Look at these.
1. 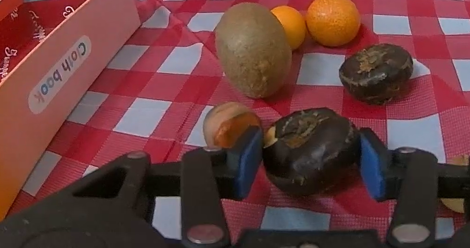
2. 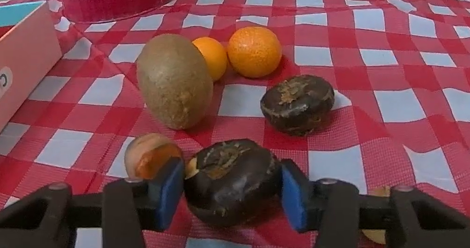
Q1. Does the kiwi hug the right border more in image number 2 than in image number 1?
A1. no

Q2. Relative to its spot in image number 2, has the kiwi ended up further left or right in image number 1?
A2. right

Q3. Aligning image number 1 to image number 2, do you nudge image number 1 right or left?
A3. left

